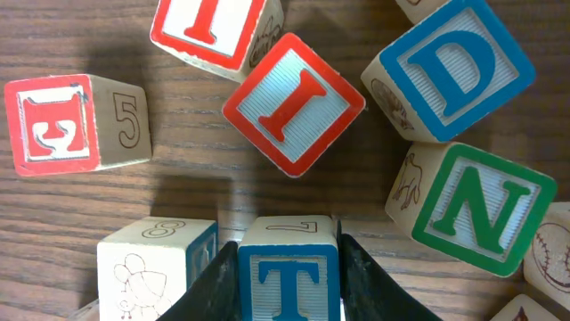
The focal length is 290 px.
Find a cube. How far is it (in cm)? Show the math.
Position in the image: (288, 251)
Edge pixels: (239, 268), (338, 268)
Size in pixels = 338 - 239 = 99 px
True size ~ 2.7 cm
Depth = focal length * true size / size in pixels = 290 * 2.7 / 99 = 7.9 cm
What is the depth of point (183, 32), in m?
0.083
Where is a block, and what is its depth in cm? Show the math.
Position in the image: (294, 106)
Edge pixels: (256, 146), (329, 66)
Size in pixels = sqrt((329 - 256)**2 + (146 - 66)**2) = 108 px
True size ~ 3.0 cm
Depth = focal length * true size / size in pixels = 290 * 3.0 / 108 = 8.1 cm
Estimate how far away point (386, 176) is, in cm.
10.9
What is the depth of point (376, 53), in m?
0.106
